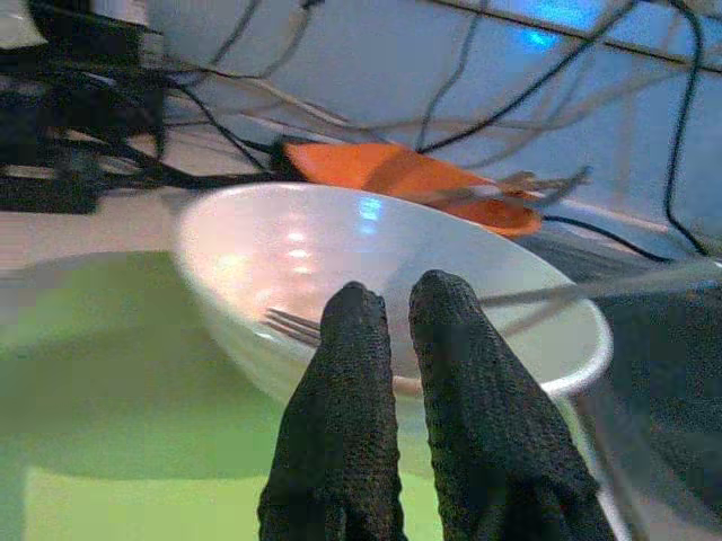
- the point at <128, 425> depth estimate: 6.2 in
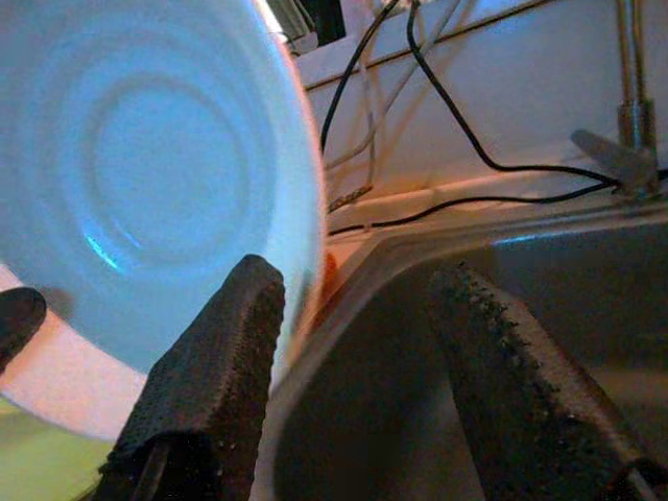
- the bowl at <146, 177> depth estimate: 6.3 in
